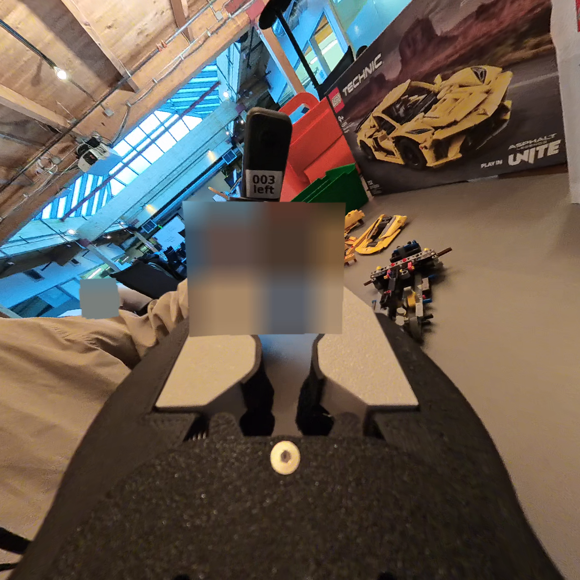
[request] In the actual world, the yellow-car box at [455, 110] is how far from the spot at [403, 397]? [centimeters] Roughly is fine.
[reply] 47 centimeters
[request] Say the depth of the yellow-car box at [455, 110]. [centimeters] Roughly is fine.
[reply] 36 centimeters
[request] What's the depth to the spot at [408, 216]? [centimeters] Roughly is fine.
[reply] 46 centimeters
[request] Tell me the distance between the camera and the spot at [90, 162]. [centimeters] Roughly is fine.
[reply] 381 centimeters
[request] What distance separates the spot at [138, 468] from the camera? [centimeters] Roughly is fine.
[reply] 5 centimeters
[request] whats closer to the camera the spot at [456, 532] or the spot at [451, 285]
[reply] the spot at [456, 532]
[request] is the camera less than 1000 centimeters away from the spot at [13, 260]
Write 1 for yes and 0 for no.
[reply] 1
